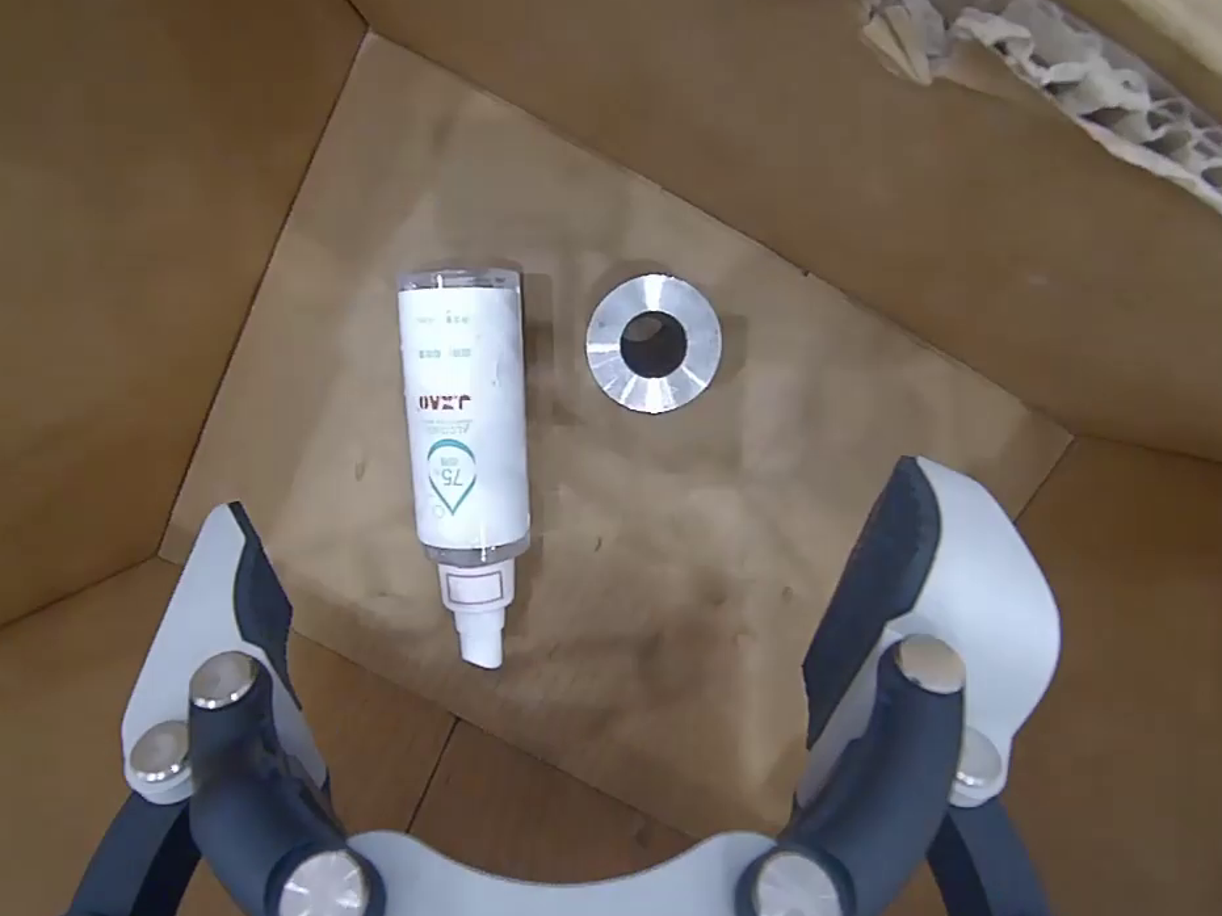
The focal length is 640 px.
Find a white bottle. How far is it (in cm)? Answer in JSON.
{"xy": [463, 431], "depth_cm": 20.5}
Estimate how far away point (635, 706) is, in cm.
25.8
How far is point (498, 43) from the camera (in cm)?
16.9
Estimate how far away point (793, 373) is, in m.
0.233
